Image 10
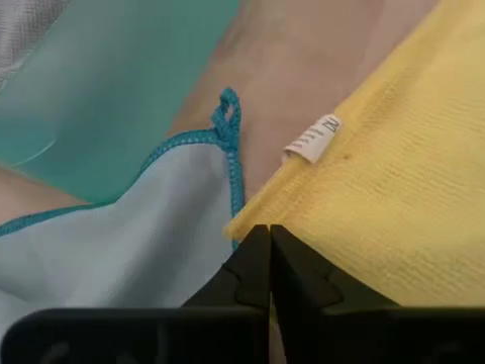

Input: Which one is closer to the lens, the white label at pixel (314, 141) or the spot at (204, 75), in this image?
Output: the white label at pixel (314, 141)
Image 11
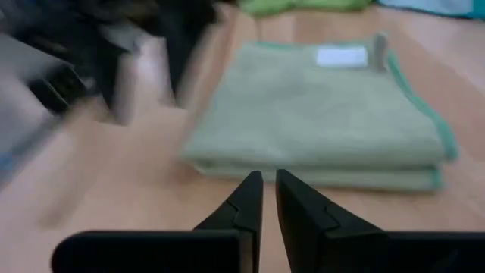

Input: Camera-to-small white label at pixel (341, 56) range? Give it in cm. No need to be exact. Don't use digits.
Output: twenty-six centimetres
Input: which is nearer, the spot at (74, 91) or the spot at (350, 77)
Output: the spot at (350, 77)
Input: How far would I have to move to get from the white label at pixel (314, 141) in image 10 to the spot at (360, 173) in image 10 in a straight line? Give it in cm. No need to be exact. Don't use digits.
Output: two centimetres
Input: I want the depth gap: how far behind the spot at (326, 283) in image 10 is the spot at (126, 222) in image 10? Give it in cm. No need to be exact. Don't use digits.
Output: six centimetres
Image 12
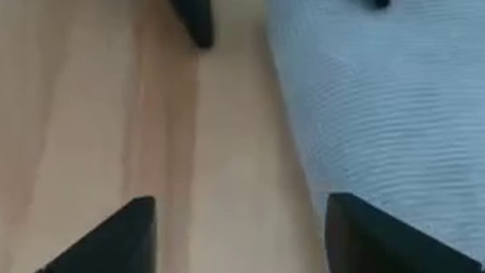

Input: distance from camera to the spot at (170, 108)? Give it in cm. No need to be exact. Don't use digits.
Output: eighteen centimetres
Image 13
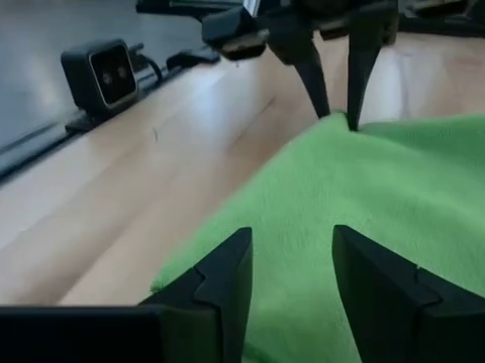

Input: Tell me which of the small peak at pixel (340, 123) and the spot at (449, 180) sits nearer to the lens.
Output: the spot at (449, 180)
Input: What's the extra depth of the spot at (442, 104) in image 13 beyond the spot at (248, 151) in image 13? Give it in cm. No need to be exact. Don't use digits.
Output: six centimetres
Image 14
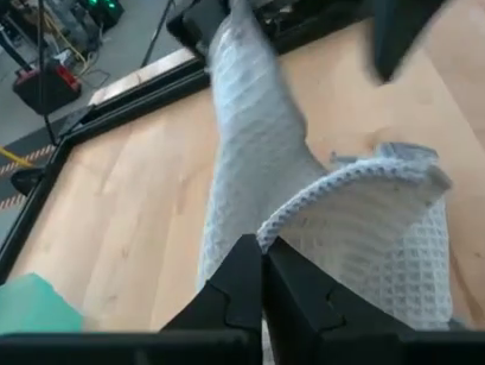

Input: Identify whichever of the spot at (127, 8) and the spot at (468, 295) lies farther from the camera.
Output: the spot at (127, 8)
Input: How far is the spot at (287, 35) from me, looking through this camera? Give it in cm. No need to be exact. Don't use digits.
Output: fifty centimetres
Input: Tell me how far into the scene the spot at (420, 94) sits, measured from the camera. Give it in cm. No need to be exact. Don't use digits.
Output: thirty-five centimetres
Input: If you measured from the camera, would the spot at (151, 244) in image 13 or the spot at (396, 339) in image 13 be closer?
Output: the spot at (396, 339) in image 13
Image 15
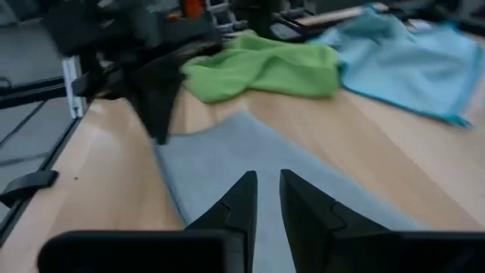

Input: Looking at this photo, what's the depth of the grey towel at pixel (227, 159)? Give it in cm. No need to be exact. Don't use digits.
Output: twenty-nine centimetres
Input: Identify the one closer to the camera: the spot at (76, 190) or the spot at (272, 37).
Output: the spot at (76, 190)
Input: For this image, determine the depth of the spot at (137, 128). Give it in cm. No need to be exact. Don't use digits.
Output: thirty-seven centimetres
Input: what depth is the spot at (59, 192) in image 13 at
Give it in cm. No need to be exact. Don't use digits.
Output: nineteen centimetres
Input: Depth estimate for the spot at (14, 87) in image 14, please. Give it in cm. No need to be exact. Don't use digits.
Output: three hundred thirty-five centimetres
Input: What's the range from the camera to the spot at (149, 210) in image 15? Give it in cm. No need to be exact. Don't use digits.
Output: twenty-five centimetres
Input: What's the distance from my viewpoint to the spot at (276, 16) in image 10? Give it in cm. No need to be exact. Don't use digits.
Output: sixteen centimetres
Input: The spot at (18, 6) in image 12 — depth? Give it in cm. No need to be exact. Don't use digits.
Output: twenty-one centimetres
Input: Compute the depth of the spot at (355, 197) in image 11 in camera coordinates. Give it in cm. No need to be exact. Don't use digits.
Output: fifteen centimetres
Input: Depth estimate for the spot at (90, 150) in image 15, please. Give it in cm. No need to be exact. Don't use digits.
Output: thirty-four centimetres
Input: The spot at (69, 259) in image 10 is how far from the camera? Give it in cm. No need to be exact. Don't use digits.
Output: thirteen centimetres
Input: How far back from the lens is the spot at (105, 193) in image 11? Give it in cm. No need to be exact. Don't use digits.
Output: nineteen centimetres
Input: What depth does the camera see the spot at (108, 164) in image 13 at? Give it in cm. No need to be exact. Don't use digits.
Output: twenty-two centimetres
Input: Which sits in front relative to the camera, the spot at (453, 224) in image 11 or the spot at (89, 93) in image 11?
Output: the spot at (453, 224) in image 11
